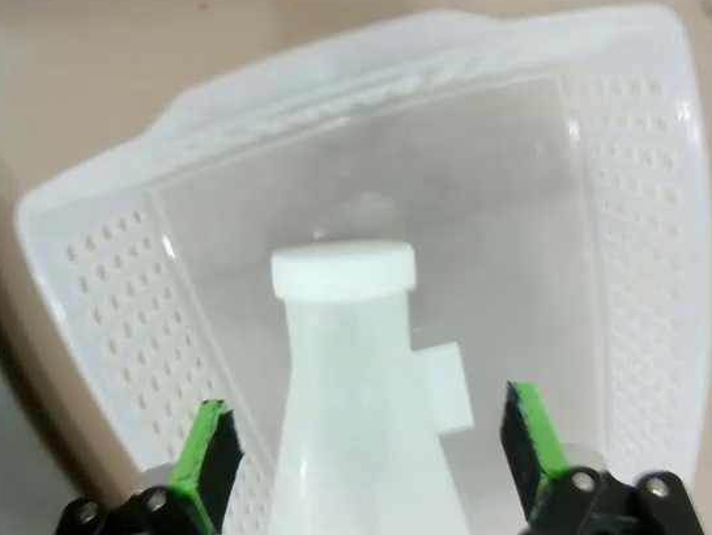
point x=0, y=417 depth value ... 24.1 centimetres
point x=145, y=353 to point x=65, y=22 dist ... 15.8 centimetres
deeper of point x=468, y=76 and point x=267, y=390 ... point x=267, y=390
point x=468, y=76 → point x=0, y=417 length ... 33.7 centimetres
